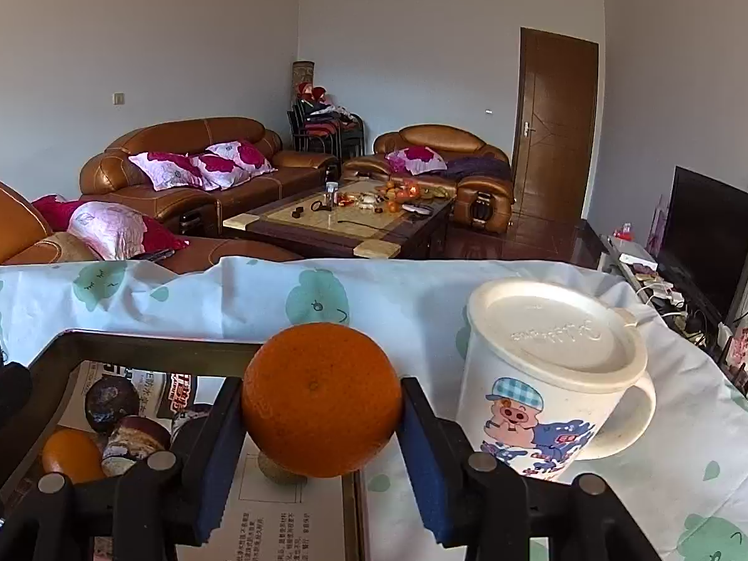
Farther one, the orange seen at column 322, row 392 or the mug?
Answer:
mug
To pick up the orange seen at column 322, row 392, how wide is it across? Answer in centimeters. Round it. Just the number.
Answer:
4
